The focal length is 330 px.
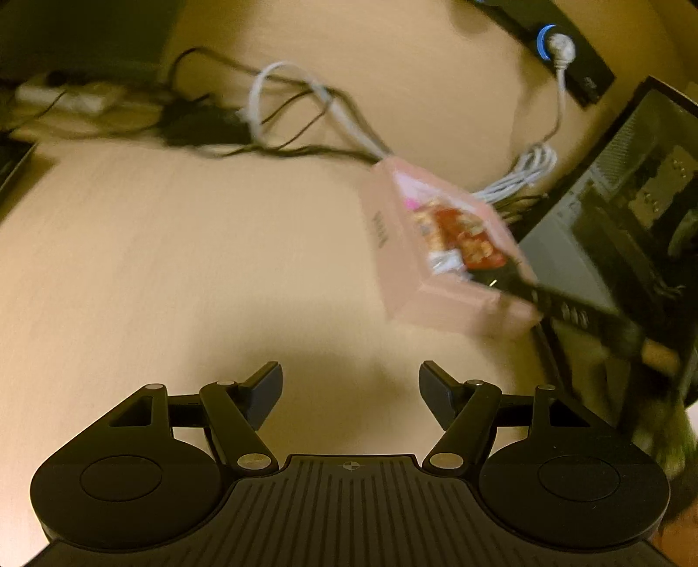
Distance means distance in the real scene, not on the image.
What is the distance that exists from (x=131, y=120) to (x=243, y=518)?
38.8 centimetres

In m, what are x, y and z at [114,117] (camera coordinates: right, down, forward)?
(-0.257, -0.185, 0.264)

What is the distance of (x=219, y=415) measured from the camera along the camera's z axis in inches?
3.11

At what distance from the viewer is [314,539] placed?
0.041 m

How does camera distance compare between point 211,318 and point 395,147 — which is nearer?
point 211,318

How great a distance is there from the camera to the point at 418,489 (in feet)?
0.174

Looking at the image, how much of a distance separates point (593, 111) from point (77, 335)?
62.7 cm

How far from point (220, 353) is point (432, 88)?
35.5 centimetres

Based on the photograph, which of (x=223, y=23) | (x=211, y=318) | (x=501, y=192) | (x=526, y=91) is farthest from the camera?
(x=501, y=192)

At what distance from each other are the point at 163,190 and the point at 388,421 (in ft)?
0.826

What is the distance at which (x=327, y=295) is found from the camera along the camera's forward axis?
259 mm

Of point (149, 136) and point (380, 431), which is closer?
point (380, 431)

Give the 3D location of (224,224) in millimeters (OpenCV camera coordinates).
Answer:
(-99, -50, 252)

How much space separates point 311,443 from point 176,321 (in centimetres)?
10.9

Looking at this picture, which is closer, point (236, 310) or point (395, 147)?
point (236, 310)

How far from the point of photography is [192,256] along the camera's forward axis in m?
0.219

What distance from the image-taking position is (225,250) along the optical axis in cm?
23.8

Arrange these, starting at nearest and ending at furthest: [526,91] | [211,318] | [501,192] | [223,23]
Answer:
[211,318] < [223,23] < [526,91] < [501,192]

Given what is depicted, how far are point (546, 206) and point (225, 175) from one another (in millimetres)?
413

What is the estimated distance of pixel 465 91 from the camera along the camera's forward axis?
0.336 meters

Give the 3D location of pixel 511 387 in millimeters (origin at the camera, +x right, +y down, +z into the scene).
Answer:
(162, 100, 297)

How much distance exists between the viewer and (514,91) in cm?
33.1

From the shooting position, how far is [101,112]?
255 mm
